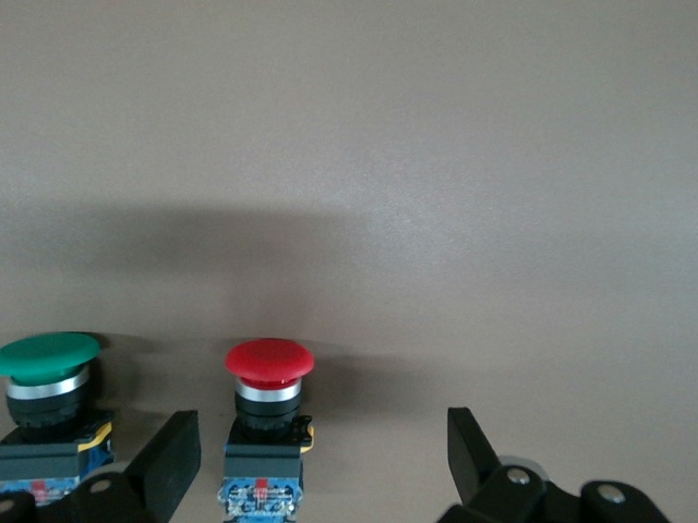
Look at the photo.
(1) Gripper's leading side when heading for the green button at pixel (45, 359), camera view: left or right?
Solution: Left.
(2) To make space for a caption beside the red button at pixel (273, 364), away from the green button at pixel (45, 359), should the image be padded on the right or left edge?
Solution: Right.
